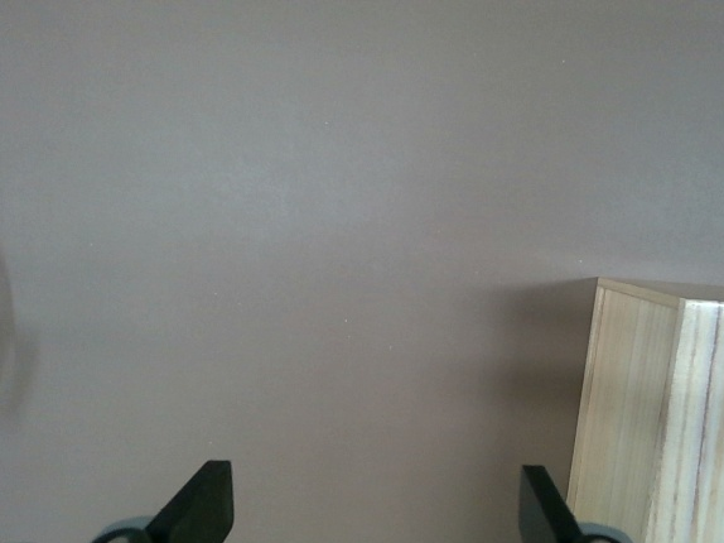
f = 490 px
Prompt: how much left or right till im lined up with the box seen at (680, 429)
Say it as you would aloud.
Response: twenty-four centimetres right

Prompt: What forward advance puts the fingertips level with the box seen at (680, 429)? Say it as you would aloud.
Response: twenty-four centimetres

